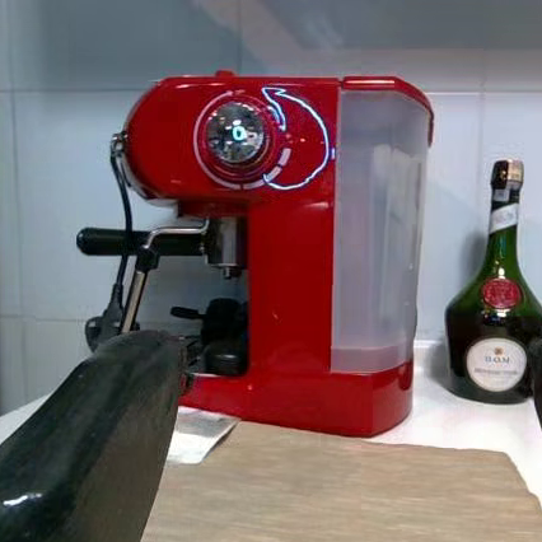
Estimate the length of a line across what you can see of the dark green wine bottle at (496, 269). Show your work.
Physical size ≈ 23.2 cm
Edges: (496, 162), (496, 402)
Apparent size = 402 - 162 = 240 px
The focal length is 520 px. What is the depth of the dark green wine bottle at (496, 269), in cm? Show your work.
Distance from the camera = focal length * physical size / apparent size = 520 * 23.2 / 240 = 50.3 cm
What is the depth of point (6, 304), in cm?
64.5
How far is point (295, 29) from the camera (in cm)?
58.7
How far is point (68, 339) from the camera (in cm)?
63.8
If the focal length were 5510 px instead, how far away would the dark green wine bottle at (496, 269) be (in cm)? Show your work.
Distance from the camera = focal length * physical size / apparent size = 5510 * 23.2 / 240 = 532.6 cm
